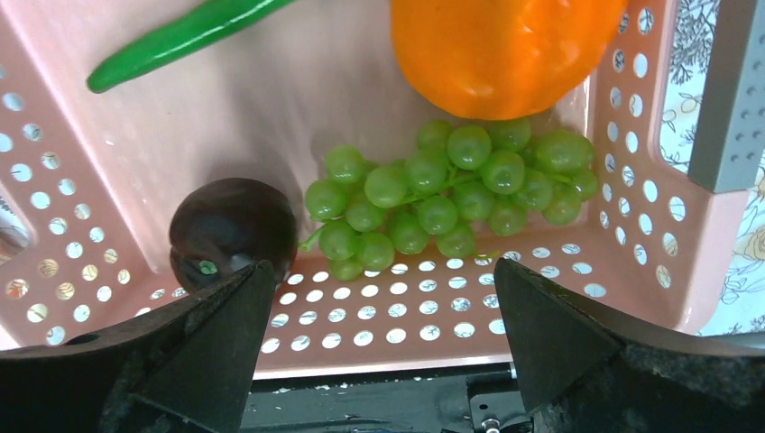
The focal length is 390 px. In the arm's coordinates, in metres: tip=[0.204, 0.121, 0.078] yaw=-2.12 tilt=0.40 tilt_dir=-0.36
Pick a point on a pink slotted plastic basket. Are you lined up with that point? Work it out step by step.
Pink slotted plastic basket: pixel (296, 89)
Spot straight below the gripper: (391, 221)
Offset right in the image ≈ -0.050 m
Offset up in the image ≈ 0.054 m
Image right, in the arm's axes = (cos(yaw), sin(yaw)) = (cos(-2.12), sin(-2.12)) = (-0.522, -0.853)
Image up, in the arm's axes = (-sin(yaw), cos(yaw)) = (0.853, -0.522)
Move = offset right × image right + offset up × image up = -0.050 × (-0.522, -0.853) + 0.054 × (0.853, -0.522) = (0.072, 0.014) m
Goal = tip + move = (0.204, 0.121) + (0.072, 0.014) = (0.276, 0.135) m
Distance to move = √(0.072² + 0.014²) = 0.073 m
Lined up (within 0.02 m)? 0.073 ≥ 0.02, so no
